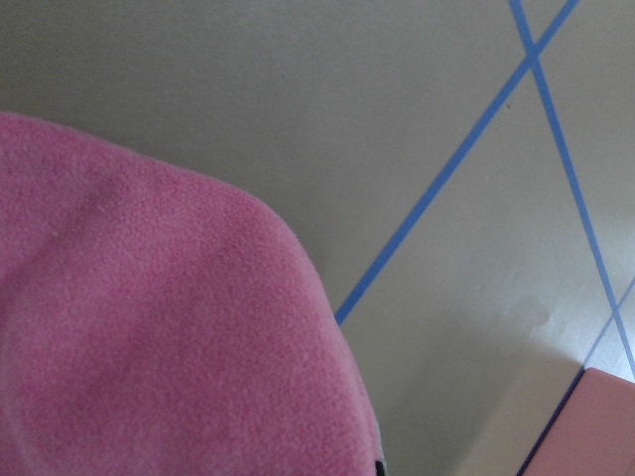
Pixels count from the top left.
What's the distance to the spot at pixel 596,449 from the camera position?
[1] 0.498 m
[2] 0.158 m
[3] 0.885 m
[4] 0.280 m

[1]

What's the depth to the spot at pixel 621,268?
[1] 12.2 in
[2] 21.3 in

[2]

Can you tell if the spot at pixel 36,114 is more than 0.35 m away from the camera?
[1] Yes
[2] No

[2]

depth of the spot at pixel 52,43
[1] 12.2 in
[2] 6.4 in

[2]

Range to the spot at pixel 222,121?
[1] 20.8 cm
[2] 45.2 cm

[1]

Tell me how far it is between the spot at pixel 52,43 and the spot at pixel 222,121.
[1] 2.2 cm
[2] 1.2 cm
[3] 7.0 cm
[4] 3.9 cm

[3]

